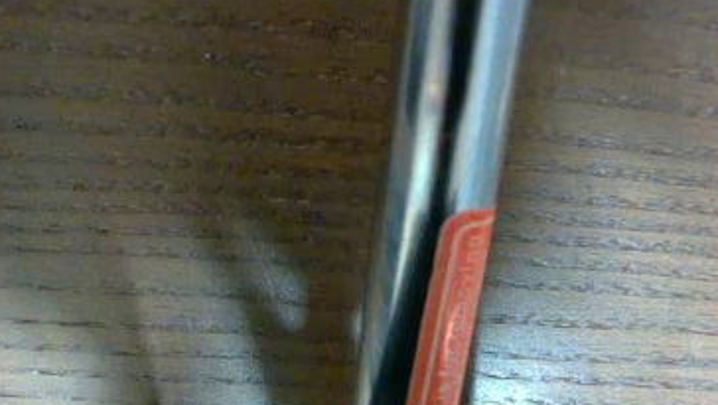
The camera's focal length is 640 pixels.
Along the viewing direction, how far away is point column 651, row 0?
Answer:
71 millimetres
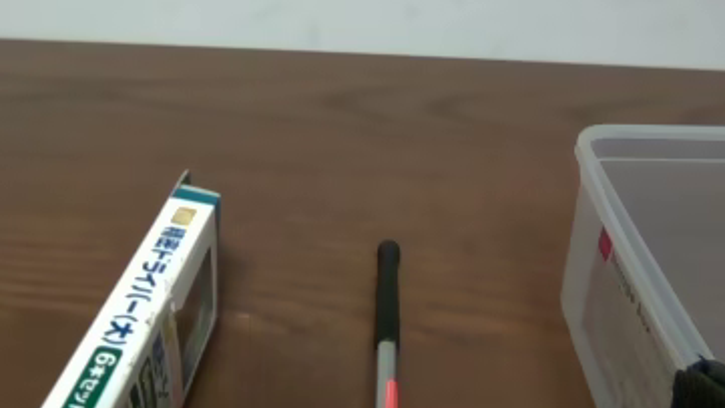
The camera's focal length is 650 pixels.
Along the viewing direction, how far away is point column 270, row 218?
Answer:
403 millimetres
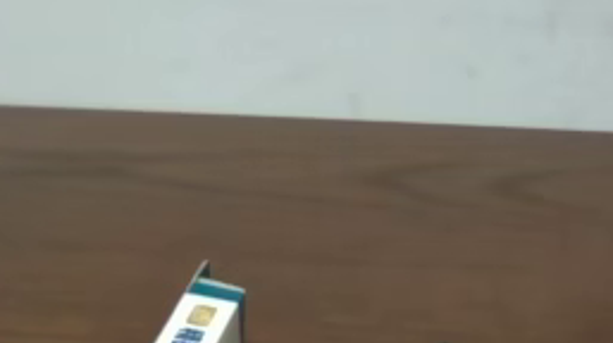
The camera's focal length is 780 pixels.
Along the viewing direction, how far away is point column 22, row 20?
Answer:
630 millimetres
